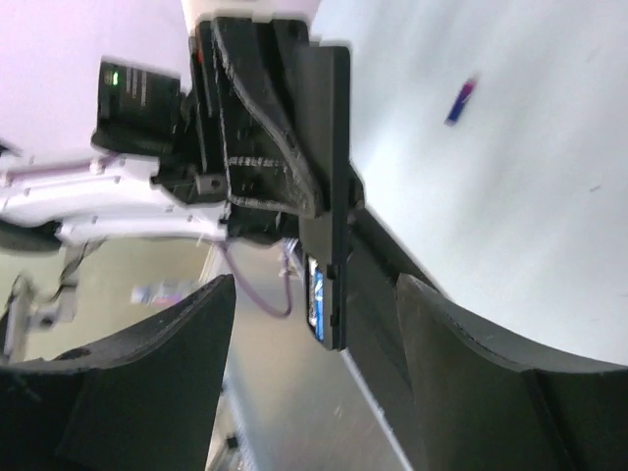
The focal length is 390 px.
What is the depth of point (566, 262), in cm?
29.7
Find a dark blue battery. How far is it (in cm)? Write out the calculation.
Location: (467, 88)
Edge pixels: (449, 124), (472, 79)
Span in pixels = sqrt((472 - 449)**2 + (124 - 79)**2) = 51 px
Actual span ~ 4.8 cm
Distance = focal length * actual span / span in pixels = 390 * 4.8 / 51 = 36.7 cm
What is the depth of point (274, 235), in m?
0.524
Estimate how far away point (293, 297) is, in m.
0.624
